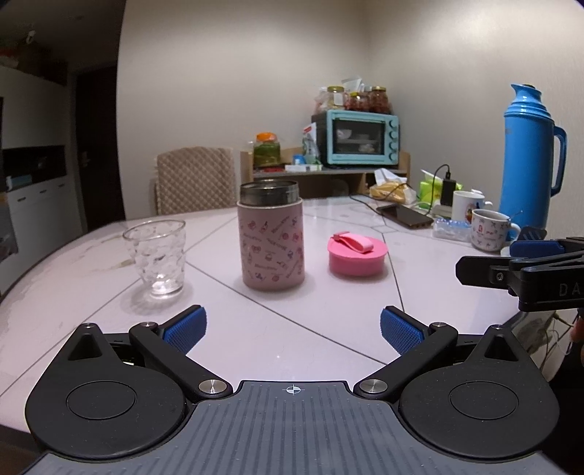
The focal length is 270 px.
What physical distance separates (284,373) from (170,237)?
19.2cm

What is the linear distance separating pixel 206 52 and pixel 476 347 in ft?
5.489

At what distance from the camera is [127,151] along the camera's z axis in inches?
49.91

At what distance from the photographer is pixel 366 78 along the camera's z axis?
1.503m

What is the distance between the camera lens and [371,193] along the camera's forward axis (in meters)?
0.847

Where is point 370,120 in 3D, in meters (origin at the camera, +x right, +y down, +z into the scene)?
(0.413, -0.636, 1.301)

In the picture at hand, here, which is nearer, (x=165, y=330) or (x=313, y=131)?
(x=165, y=330)

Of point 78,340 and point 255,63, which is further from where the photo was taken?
point 255,63

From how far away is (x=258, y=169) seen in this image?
4.149 feet

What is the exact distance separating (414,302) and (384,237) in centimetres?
23.3

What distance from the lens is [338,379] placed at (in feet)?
0.655

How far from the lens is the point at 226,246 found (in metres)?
0.487

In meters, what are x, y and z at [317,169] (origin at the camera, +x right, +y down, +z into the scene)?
(0.118, -0.341, 1.272)

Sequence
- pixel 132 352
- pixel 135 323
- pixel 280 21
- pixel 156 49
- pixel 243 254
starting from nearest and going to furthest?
pixel 132 352 → pixel 135 323 → pixel 243 254 → pixel 156 49 → pixel 280 21

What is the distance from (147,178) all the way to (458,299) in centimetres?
152.8

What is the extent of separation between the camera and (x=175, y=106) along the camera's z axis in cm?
127.4

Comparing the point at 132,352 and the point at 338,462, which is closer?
the point at 338,462

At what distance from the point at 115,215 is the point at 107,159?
62.1cm

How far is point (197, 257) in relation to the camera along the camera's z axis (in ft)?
1.429

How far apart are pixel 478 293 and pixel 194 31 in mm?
1718

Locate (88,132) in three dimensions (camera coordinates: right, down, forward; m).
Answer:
(-2.241, -1.191, 2.219)

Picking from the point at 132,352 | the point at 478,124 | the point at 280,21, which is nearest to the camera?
the point at 132,352

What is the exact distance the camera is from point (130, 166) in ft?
4.268
